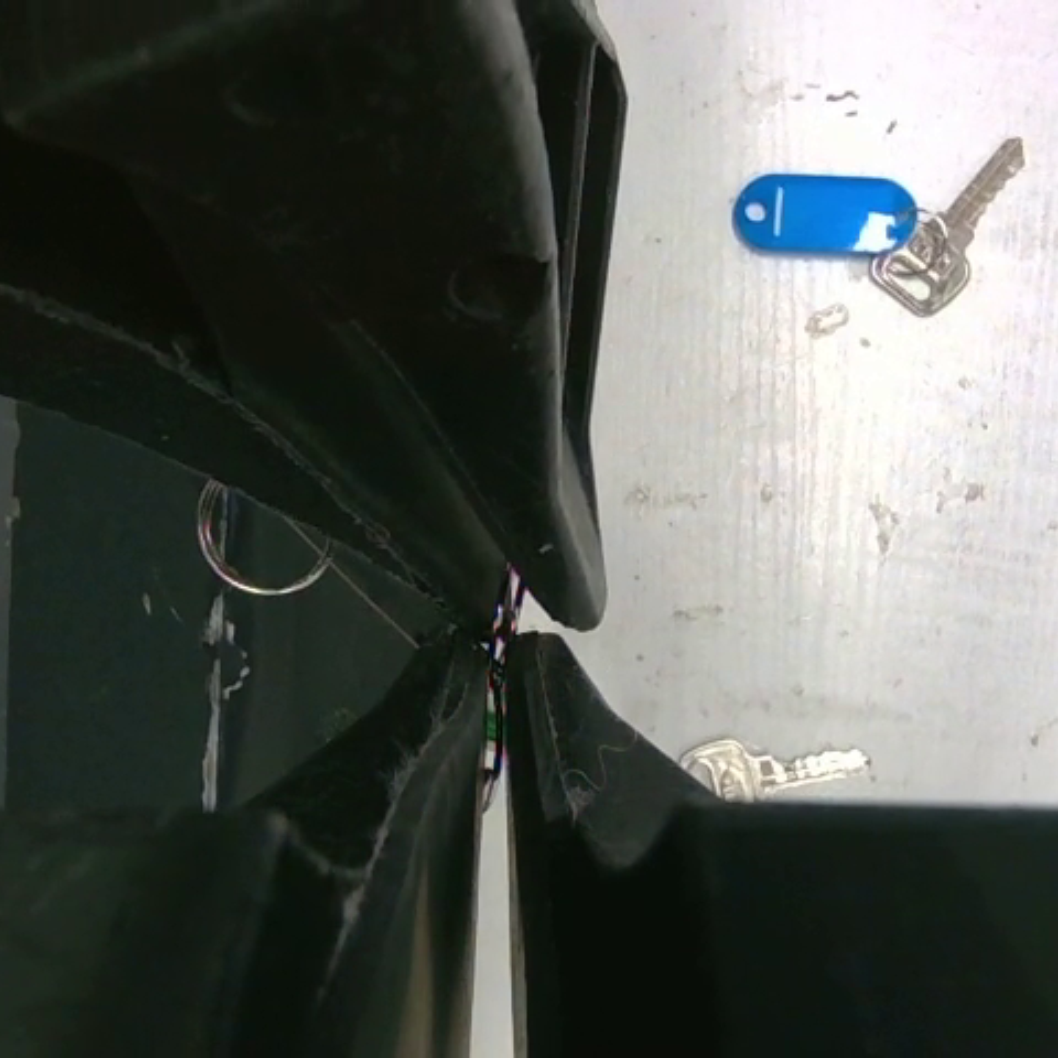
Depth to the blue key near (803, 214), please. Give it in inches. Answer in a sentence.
The blue key near (803, 214) sits about 10.5 inches away.
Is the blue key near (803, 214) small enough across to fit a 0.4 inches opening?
no
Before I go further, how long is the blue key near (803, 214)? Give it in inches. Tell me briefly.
Roughly 1.9 inches at its longest.
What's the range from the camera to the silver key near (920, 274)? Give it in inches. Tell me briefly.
Approximately 10.4 inches.
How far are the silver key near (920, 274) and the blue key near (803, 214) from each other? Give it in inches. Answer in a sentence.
I get 1.4 inches.
